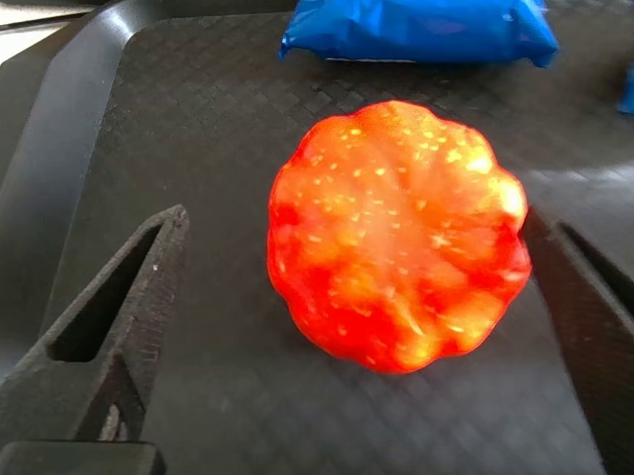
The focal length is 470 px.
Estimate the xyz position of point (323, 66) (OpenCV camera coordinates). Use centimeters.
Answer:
(0.3, -8.6, 23.8)

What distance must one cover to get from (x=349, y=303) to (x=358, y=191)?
0.101ft

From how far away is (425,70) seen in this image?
0.234 metres

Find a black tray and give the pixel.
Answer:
[29,153]

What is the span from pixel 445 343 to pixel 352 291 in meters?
0.030

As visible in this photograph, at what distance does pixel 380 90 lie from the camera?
0.756ft

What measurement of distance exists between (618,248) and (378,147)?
117 mm

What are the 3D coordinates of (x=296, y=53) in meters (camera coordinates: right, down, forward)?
(-0.011, -0.095, 0.243)

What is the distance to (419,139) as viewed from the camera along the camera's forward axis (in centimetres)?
13.2

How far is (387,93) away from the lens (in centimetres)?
22.9

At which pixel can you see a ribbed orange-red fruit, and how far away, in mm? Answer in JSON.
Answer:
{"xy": [397, 237], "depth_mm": 127}

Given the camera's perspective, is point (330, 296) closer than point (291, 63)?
Yes

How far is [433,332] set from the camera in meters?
0.127

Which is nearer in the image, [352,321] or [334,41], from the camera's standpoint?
[352,321]

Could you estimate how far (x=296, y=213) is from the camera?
13.2 centimetres

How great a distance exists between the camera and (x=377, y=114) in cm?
13.7

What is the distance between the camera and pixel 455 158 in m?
0.129

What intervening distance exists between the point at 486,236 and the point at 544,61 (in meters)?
0.127
